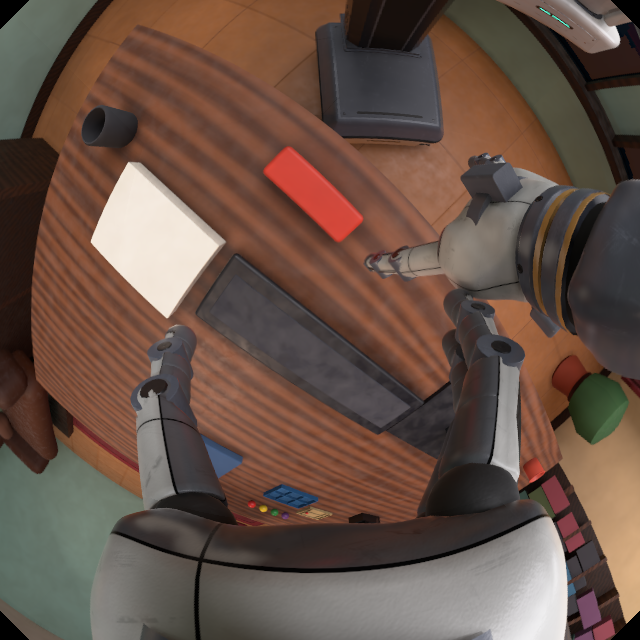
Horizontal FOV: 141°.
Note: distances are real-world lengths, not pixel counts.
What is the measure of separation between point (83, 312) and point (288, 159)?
0.667 meters

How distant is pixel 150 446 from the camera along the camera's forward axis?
0.053 meters

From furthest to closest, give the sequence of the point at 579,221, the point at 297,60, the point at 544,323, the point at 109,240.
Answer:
the point at 297,60, the point at 109,240, the point at 544,323, the point at 579,221

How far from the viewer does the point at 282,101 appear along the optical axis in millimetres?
326

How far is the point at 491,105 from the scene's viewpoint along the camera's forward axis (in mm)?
797

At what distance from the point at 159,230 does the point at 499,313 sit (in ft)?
5.541

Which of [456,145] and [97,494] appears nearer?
[456,145]

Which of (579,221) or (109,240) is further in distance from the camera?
(109,240)

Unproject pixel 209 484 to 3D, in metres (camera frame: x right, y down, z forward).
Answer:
(-0.026, 0.039, 0.050)

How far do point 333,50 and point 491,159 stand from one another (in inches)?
37.49

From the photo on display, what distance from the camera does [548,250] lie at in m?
0.062

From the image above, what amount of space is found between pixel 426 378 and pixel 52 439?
10.921ft

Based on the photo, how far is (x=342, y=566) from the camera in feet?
0.068

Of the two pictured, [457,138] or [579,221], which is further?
[457,138]

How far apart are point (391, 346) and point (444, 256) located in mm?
433

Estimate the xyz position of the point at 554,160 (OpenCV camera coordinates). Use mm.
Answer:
(1380, -938, 874)

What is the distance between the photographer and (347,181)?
39.4cm

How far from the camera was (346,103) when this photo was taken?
68.7 centimetres

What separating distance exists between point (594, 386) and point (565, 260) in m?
2.266

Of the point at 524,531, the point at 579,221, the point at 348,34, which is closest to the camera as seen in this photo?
the point at 524,531

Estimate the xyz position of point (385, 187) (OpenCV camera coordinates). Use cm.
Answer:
(11.2, -22.7, 39.7)

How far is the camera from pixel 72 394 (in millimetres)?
677

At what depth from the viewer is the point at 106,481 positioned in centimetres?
270.5
